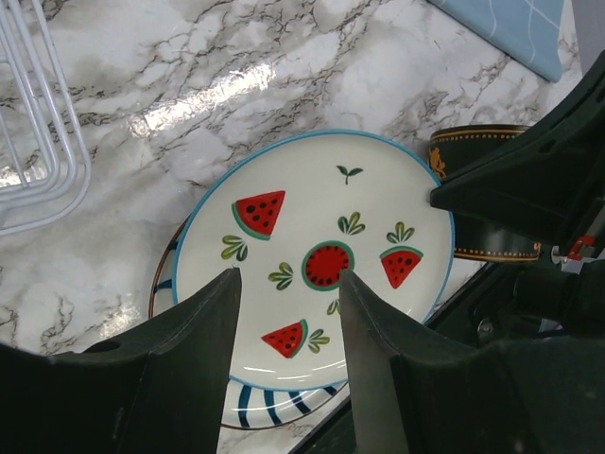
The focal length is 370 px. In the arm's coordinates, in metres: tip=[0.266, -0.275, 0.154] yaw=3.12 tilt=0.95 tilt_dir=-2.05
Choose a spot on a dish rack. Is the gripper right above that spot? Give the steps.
Dish rack: at (44, 158)
Spot straight below the gripper: (211, 254)
Offset right in the image ≈ -0.087 m
Offset up in the image ≈ 0.059 m
Image right, in the arm's axes = (cos(yaw), sin(yaw)) = (cos(3.12), sin(3.12)) = (-1.000, 0.022)
Image up, in the arm's axes = (-sin(yaw), cos(yaw)) = (-0.022, -1.000)
Move = offset right × image right + offset up × image up = -0.087 × (-1.000, 0.022) + 0.059 × (-0.022, -1.000) = (0.086, -0.061) m
Goal = tip + move = (0.266, -0.275) + (0.086, -0.061) = (0.352, -0.336) m
Distance to move = √(0.086² + (-0.061)²) = 0.105 m
Lined up (within 0.02 m)? 0.105 ≥ 0.02, so no
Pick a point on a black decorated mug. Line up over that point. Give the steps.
Black decorated mug: at (455, 147)
Spot straight below the gripper: (211, 254)
Offset right in the image ≈ 0.205 m
Offset up in the image ≈ 0.080 m
Image right, in the arm's axes = (cos(yaw), sin(yaw)) = (cos(3.12), sin(3.12)) = (-1.000, 0.022)
Image up, in the arm's axes = (-sin(yaw), cos(yaw)) = (-0.022, -1.000)
Move = offset right × image right + offset up × image up = 0.205 × (-1.000, 0.022) + 0.080 × (-0.022, -1.000) = (-0.207, -0.075) m
Goal = tip + move = (0.266, -0.275) + (-0.207, -0.075) = (0.059, -0.350) m
Distance to move = √((-0.207)² + (-0.075)²) = 0.220 m
Already lined up (within 0.02 m)? 0.220 ≥ 0.02, so no
